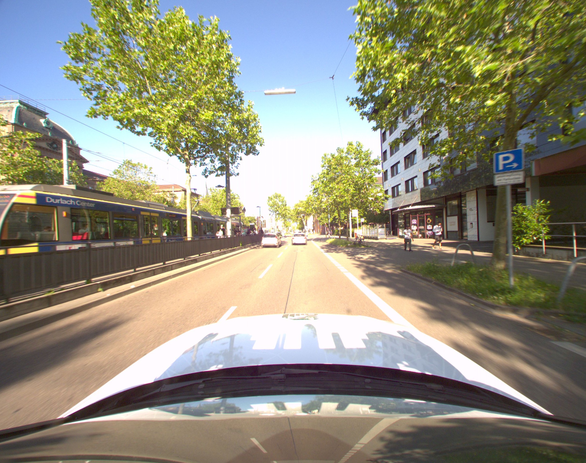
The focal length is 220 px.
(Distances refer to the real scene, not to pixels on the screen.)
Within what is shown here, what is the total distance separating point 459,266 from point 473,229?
16.6m

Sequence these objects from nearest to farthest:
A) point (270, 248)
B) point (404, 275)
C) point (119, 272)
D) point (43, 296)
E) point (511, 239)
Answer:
point (43, 296) → point (119, 272) → point (404, 275) → point (511, 239) → point (270, 248)

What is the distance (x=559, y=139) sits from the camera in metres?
3.55

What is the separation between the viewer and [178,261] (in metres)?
9.21

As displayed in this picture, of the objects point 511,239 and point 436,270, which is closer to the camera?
point 436,270

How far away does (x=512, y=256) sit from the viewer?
995cm

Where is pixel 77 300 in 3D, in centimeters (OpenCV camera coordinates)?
(-475, 149, 475)

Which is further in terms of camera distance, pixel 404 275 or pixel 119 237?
pixel 119 237

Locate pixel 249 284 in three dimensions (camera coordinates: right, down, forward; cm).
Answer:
(-141, 159, 651)

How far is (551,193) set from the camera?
58.5ft

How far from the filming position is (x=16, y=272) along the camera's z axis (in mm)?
3836

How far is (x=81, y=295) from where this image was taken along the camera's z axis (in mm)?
4843

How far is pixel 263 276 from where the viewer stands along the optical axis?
25.1ft

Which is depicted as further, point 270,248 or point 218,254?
point 270,248

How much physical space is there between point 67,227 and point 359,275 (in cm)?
1095

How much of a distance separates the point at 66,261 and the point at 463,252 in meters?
15.7

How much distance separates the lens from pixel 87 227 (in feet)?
31.2

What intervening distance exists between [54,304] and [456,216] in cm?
2613

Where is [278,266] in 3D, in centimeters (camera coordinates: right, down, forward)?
(-86, 163, 995)

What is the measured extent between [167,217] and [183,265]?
708 cm

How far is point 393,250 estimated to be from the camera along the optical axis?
50.0ft

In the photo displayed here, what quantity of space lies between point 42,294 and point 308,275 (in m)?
6.43

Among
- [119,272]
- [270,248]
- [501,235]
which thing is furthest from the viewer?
[270,248]
